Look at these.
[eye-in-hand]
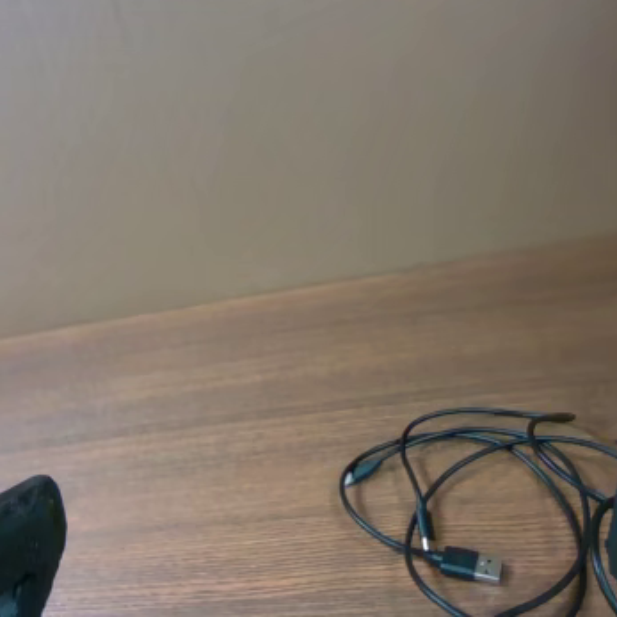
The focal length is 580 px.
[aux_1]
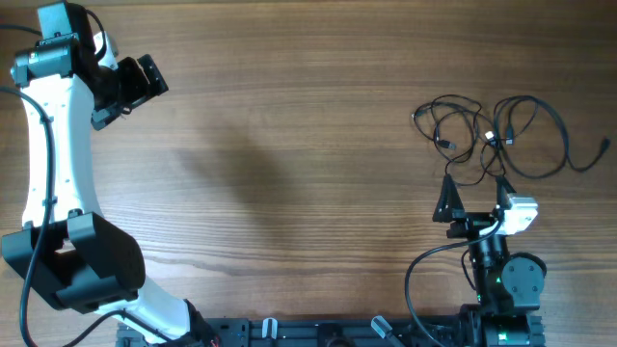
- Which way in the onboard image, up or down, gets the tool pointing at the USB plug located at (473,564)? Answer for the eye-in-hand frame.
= down
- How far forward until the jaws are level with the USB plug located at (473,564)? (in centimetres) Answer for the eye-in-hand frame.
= 13.2
